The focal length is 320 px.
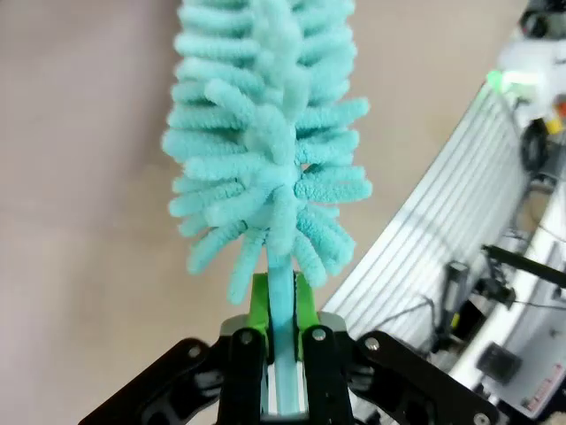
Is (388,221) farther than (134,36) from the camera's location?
Yes

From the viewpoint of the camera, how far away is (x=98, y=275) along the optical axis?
222 mm

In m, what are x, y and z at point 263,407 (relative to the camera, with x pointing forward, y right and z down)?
(0.081, -0.006, 0.054)

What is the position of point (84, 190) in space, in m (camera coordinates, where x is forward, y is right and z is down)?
(0.203, -0.146, -0.019)

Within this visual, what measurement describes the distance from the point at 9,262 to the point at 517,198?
98.9cm

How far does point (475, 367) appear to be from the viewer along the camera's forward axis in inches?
24.94

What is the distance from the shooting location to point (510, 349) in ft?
2.263

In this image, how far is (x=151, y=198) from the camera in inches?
8.91

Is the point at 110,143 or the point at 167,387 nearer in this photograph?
the point at 167,387

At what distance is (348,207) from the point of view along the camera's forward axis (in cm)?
30.0

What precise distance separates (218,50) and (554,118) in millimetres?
890

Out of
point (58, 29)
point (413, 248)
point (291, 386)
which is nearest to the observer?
point (291, 386)

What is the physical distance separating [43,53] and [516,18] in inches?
24.80

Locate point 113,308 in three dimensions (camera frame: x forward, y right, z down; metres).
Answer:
(0.233, -0.141, 0.075)

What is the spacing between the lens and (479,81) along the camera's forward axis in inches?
13.41

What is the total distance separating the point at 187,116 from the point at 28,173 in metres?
0.177

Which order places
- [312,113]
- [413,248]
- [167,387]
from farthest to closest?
[413,248] > [312,113] > [167,387]

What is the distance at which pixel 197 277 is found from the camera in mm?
256

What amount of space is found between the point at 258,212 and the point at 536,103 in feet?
2.447

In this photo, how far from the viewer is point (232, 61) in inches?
3.77

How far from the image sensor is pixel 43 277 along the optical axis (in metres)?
0.202

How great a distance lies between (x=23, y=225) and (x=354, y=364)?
0.243 metres

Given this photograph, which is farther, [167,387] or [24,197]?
[24,197]
